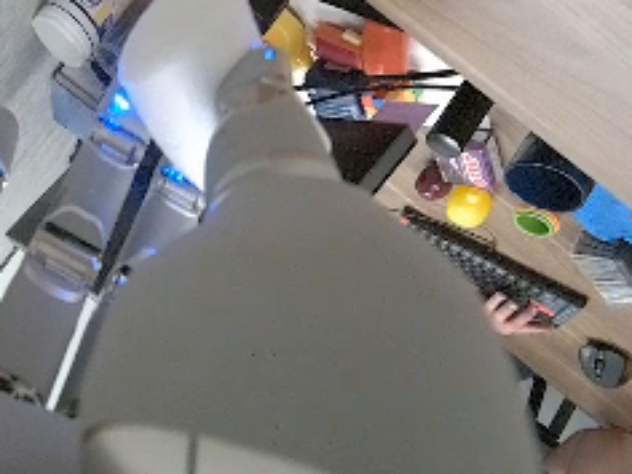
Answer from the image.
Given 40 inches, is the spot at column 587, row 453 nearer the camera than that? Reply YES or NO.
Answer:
NO
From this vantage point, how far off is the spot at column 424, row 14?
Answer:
22.1 inches
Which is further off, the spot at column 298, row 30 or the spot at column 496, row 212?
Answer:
the spot at column 496, row 212
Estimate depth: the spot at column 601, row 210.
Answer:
34.3 inches
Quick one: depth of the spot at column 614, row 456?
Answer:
54.9 inches
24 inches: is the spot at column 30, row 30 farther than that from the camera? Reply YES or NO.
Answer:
YES
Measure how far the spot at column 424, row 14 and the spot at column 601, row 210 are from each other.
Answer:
16.3 inches
